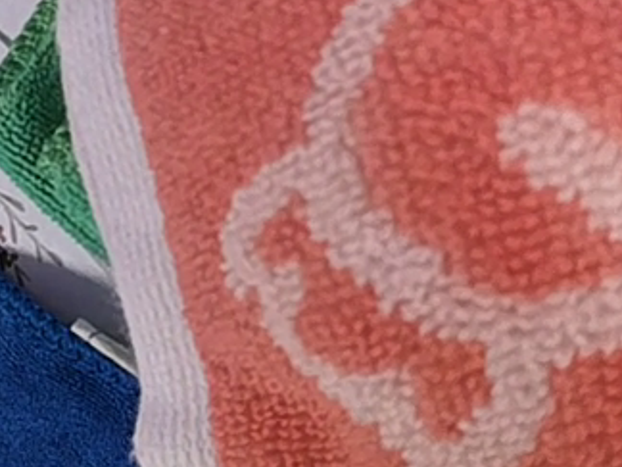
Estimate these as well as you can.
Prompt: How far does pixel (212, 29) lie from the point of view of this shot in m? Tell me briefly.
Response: From the lens, pixel (212, 29) is about 0.065 meters away.

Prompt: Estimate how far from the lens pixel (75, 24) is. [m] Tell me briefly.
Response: The depth of pixel (75, 24) is 0.082 meters.

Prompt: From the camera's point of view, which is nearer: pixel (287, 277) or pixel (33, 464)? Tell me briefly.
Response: Comparing how far pixel (287, 277) and pixel (33, 464) are from the camera, the nearer is pixel (287, 277).

